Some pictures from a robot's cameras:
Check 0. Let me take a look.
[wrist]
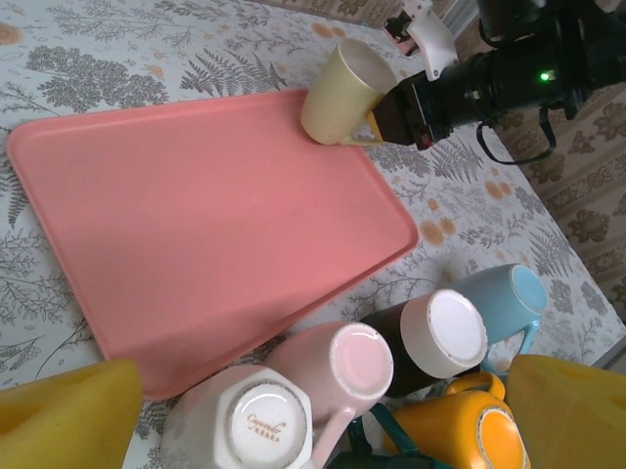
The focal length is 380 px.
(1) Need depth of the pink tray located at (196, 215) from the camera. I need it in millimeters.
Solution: 370
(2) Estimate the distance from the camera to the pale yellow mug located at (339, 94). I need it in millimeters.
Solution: 434
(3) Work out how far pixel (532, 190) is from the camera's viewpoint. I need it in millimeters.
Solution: 729
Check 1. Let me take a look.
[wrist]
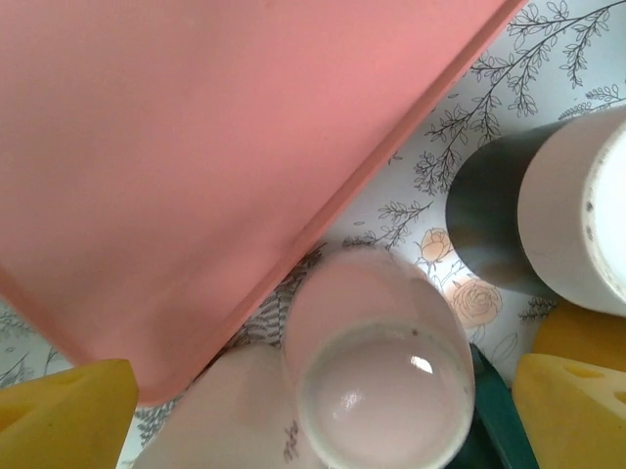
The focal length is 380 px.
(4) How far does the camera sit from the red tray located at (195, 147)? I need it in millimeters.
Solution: 214
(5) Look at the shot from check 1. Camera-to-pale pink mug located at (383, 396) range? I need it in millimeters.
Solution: 113
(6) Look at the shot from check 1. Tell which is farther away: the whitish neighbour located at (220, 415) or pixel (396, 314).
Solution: whitish neighbour located at (220, 415)
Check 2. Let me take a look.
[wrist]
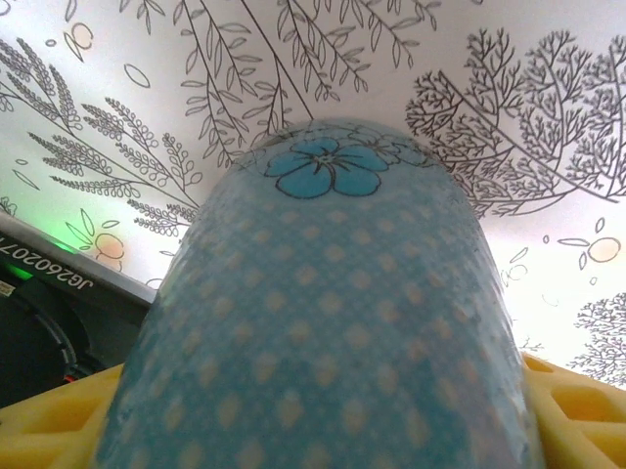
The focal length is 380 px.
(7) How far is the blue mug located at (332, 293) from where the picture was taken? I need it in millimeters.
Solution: 59
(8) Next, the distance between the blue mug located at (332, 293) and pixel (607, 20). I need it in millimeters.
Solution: 94
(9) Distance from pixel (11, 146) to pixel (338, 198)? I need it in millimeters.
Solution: 112
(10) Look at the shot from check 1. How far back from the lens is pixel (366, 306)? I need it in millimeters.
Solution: 121
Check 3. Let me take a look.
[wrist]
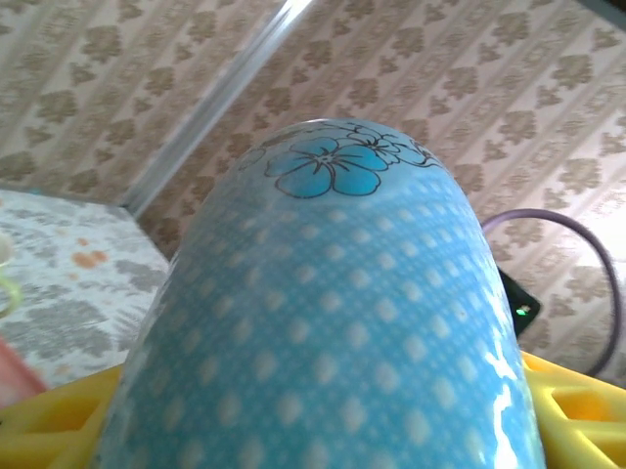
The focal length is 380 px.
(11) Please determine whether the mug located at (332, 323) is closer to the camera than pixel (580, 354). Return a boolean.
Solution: True
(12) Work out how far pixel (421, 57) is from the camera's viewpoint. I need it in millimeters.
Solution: 779
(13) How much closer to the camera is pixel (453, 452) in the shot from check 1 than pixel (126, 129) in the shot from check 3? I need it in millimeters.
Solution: 672
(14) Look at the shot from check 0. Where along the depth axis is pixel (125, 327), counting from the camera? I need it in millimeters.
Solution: 295
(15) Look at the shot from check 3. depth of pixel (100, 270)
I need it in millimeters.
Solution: 658
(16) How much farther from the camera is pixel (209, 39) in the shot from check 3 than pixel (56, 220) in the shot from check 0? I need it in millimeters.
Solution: 463
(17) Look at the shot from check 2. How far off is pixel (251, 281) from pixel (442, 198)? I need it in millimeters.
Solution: 51
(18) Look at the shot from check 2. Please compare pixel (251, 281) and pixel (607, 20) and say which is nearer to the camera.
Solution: pixel (251, 281)
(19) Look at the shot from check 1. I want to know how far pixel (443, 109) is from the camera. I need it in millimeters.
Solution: 208
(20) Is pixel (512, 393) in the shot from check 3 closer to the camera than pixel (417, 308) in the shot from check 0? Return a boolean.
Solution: True
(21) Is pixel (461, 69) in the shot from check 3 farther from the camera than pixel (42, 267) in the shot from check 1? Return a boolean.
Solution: True
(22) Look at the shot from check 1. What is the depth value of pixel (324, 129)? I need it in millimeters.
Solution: 209
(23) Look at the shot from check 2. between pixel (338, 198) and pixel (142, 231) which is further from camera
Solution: pixel (142, 231)
